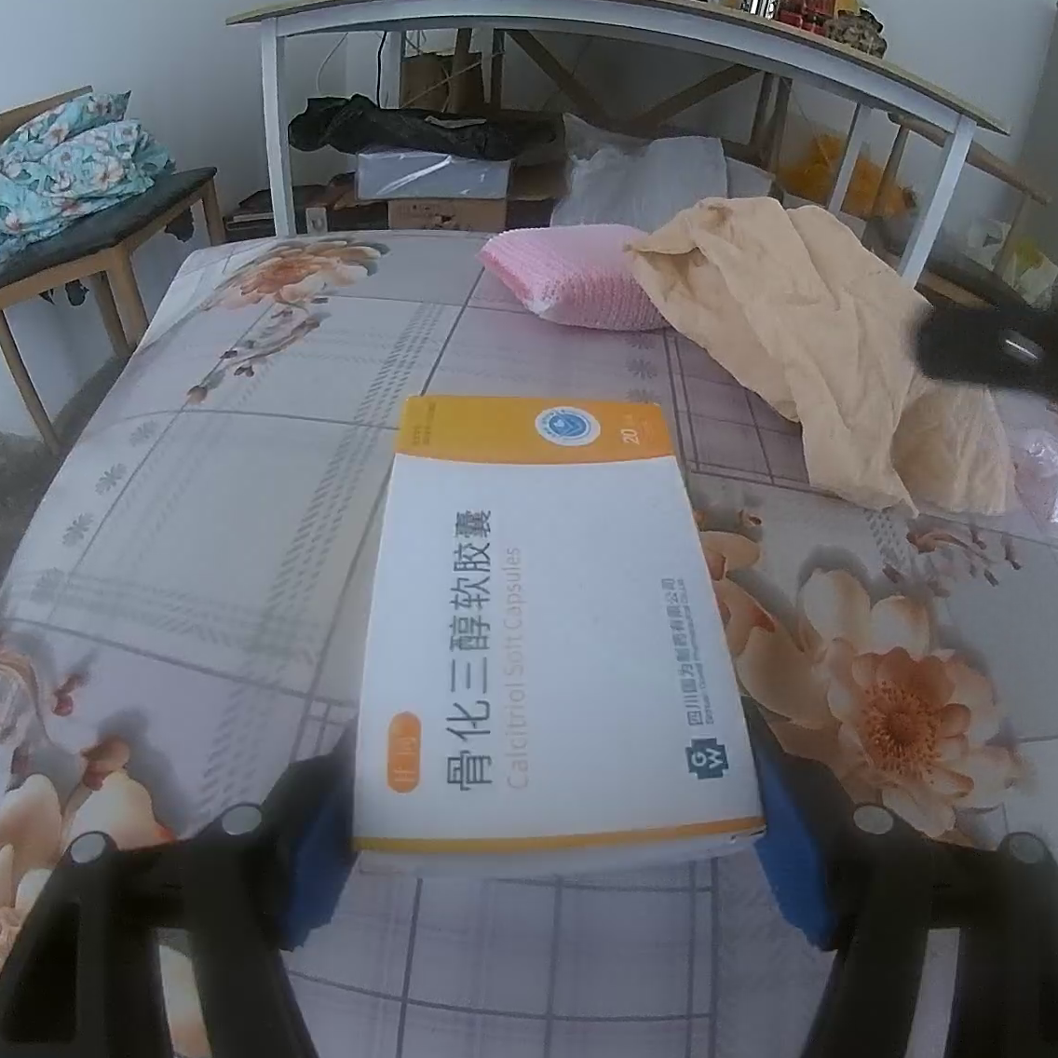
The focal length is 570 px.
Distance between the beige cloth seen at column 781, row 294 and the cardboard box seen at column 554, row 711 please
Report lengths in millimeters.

143

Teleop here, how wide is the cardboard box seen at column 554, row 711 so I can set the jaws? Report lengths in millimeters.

68

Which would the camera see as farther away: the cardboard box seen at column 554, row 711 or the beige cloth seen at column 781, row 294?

beige cloth

